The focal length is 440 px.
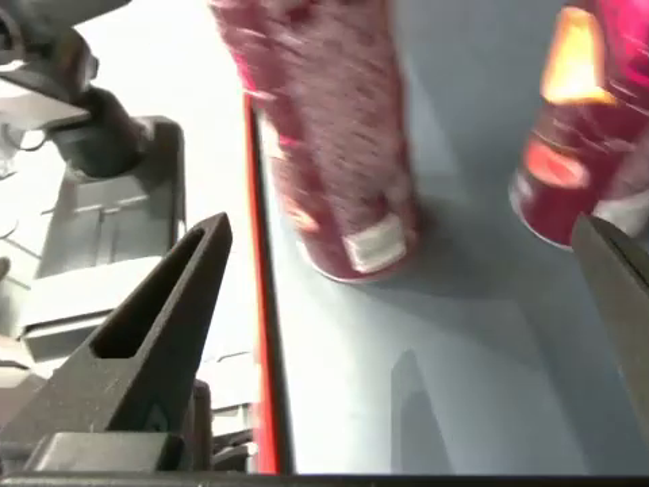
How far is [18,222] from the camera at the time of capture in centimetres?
160.1

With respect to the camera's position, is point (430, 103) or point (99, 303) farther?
point (99, 303)

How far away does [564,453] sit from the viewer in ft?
0.545

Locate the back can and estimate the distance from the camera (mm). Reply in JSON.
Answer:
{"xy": [610, 122], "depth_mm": 142}

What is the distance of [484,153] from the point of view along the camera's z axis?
0.253 metres

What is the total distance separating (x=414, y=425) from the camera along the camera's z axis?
186 millimetres

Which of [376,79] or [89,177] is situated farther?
[89,177]

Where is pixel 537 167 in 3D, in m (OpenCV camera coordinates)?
(0.096, -0.034, 0.190)

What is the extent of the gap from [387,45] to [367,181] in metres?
0.049

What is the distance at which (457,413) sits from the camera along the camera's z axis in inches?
7.23

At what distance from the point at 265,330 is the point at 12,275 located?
1.589m

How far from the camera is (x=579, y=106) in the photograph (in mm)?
151

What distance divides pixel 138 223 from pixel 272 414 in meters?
0.356

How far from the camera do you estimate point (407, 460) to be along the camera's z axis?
18.1 centimetres

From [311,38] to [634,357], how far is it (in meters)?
0.103

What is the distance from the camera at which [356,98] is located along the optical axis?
0.422ft

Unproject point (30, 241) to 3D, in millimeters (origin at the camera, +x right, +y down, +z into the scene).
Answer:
(-965, -7, 1544)

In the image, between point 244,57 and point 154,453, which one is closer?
point 154,453
